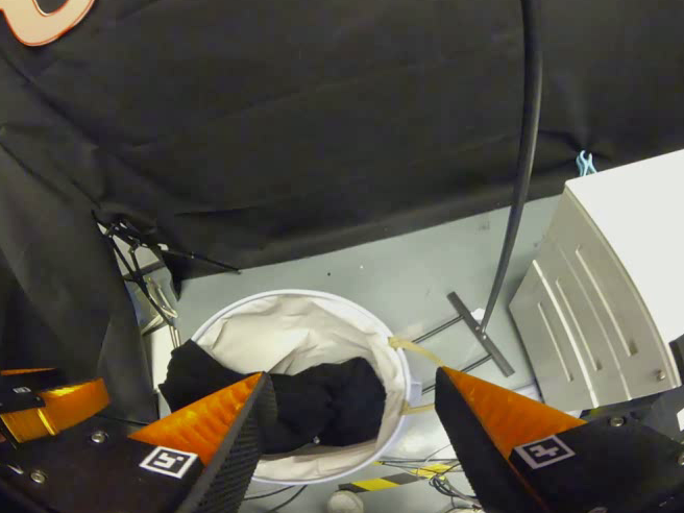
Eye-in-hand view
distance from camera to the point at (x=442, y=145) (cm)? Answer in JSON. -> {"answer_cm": 92.6}
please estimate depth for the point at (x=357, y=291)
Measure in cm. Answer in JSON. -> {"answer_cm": 119.6}
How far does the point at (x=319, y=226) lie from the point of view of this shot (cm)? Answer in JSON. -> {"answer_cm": 118.5}
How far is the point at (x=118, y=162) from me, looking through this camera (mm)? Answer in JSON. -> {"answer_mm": 762}
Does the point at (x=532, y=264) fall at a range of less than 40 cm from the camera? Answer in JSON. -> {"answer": false}
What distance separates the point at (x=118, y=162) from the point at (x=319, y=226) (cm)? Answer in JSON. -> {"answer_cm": 72.8}
